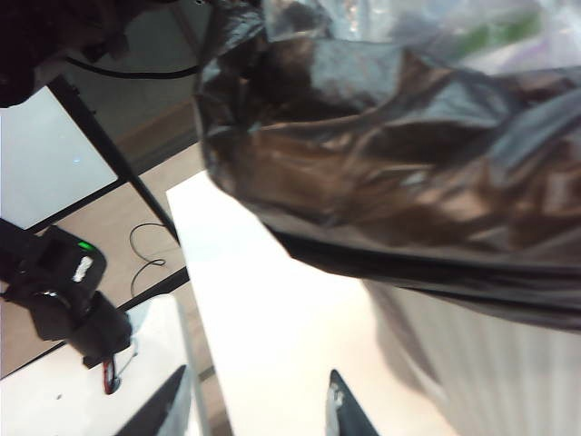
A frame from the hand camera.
**which one is more distant the spot at pixel (x=16, y=66) or the spot at pixel (x=28, y=294)
Use a full sentence.**
Of the two, the spot at pixel (x=16, y=66) and the spot at pixel (x=28, y=294), the farther is the spot at pixel (x=28, y=294).

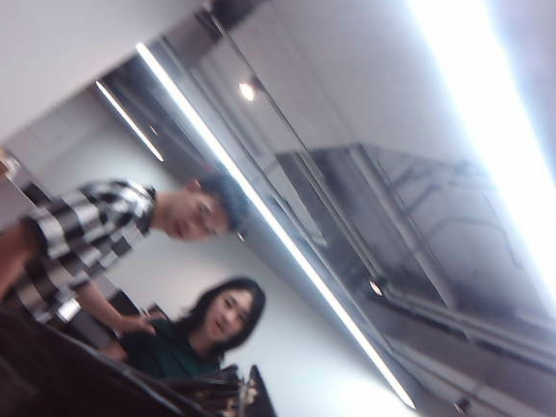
**which one is more distant the spot at pixel (x=190, y=38) or the spot at pixel (x=61, y=269)
Use a full sentence.**
Of the two, the spot at pixel (x=190, y=38) and the spot at pixel (x=61, y=269), the farther is the spot at pixel (x=190, y=38).

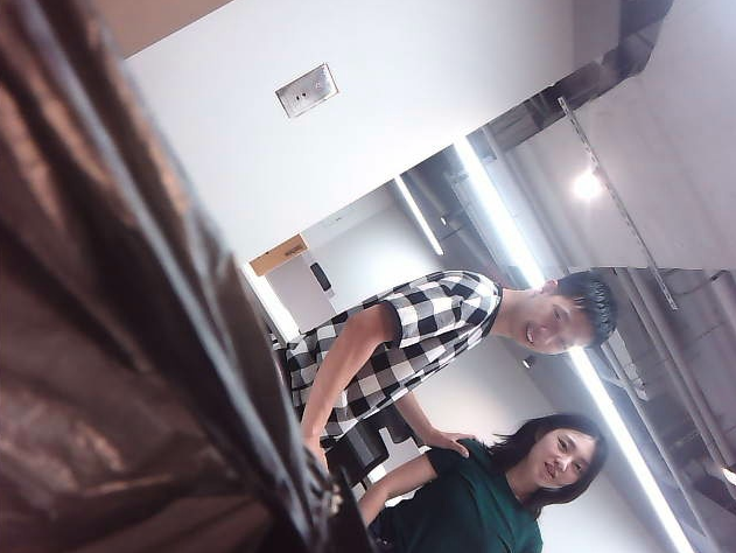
**which one is more distant the spot at pixel (x=437, y=385) or the spot at pixel (x=593, y=110)
Use a full sentence.**
Of the two, the spot at pixel (x=437, y=385) and the spot at pixel (x=593, y=110), the farther is the spot at pixel (x=437, y=385).

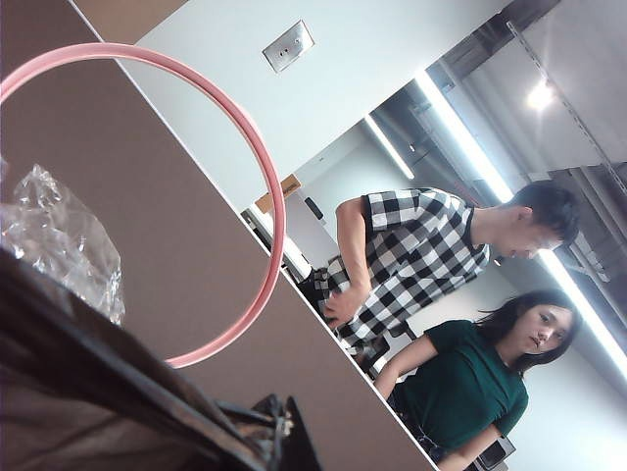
**which one is more distant the spot at pixel (x=516, y=336) or the spot at pixel (x=152, y=120)
Use a full sentence.**
Of the two, the spot at pixel (x=516, y=336) and the spot at pixel (x=152, y=120), the farther is the spot at pixel (x=516, y=336).

